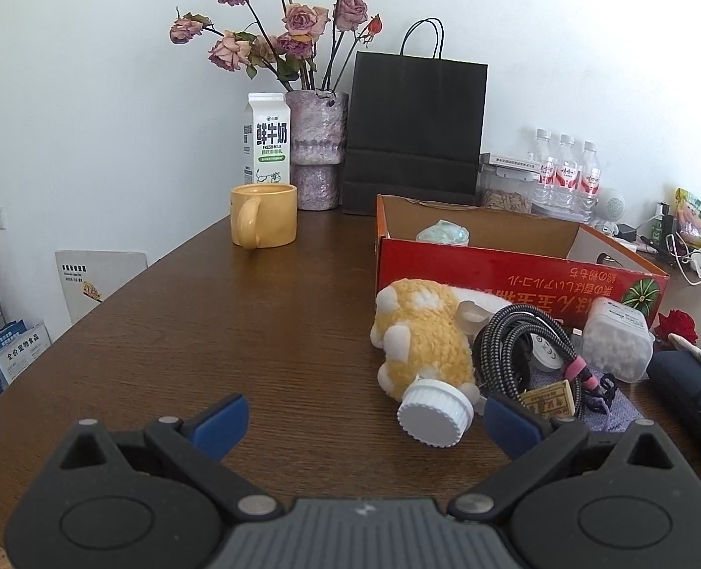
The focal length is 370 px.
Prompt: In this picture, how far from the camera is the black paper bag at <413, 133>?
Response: The distance between the lens and the black paper bag at <413, 133> is 65.2 centimetres.

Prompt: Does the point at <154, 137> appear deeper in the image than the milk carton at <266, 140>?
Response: Yes.

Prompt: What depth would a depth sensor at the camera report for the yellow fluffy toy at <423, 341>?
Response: The yellow fluffy toy at <423, 341> lies at roughly 20.1 centimetres from the camera.

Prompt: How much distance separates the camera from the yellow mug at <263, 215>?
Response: Seen from the camera, the yellow mug at <263, 215> lies at a depth of 47.6 centimetres.

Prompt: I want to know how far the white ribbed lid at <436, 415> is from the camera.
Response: The distance between the lens and the white ribbed lid at <436, 415> is 17.5 centimetres.

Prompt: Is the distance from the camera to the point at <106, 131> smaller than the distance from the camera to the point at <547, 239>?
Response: No.

